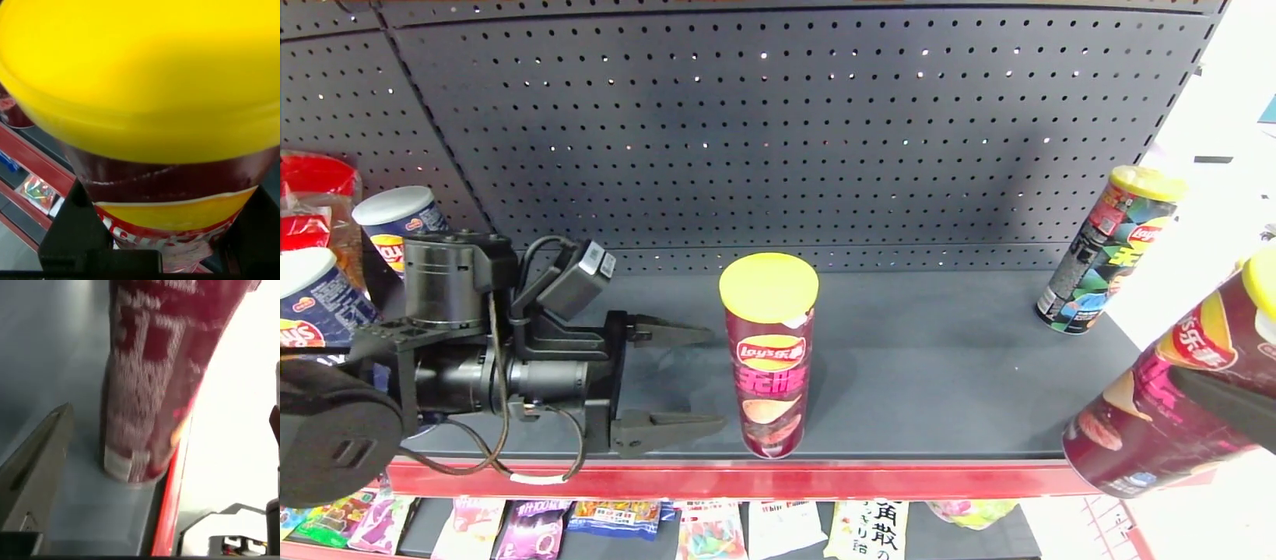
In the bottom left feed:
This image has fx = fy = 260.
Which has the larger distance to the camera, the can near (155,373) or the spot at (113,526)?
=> The spot at (113,526) is deeper.
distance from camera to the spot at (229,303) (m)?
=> Close to 0.096 m.
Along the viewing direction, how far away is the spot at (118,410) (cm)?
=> It's about 15.1 cm away.
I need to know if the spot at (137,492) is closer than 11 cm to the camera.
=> No.
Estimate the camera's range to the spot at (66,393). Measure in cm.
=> Around 27.2 cm.
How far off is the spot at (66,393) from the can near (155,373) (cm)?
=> About 17.3 cm, straight-line.
